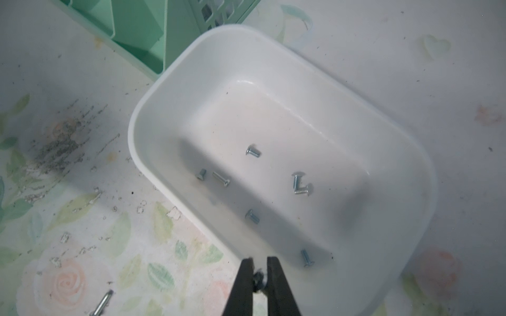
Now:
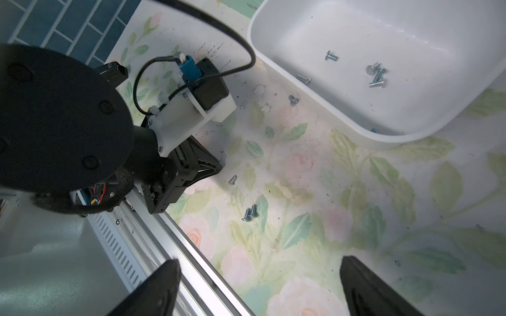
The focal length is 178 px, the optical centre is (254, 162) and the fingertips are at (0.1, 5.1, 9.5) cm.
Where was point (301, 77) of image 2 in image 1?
[217, 177]
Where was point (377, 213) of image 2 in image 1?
out of view
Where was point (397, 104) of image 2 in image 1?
[323, 219]
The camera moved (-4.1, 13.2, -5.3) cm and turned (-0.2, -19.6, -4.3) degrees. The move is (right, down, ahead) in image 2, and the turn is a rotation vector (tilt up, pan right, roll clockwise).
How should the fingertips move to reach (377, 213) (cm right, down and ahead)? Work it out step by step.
Match in image 1: out of view, so can't triangulate
Estimated depth ≈ 20.4 cm
Right of the camera ≈ 14.1 cm
Down from the camera ≈ 5.4 cm
Offset = (right, down, depth) - fingertips = (14.1, 5.4, 20.4) - (0.1, 5.1, 9.5) = (14.0, 0.3, 10.9) cm
Between the fingers? no
